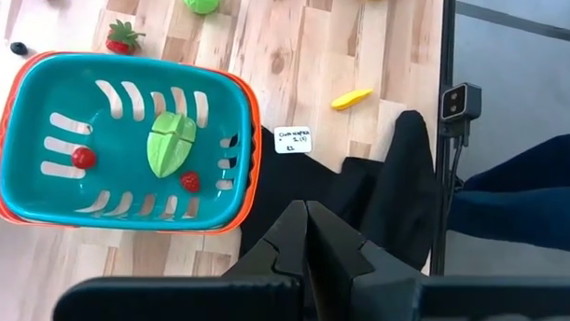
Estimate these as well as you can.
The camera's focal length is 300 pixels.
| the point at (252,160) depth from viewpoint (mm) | 317 |
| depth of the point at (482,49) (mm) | 1578 |
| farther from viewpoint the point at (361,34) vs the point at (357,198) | point at (361,34) |
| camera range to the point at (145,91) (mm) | 352 |
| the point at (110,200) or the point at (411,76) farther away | point at (411,76) |
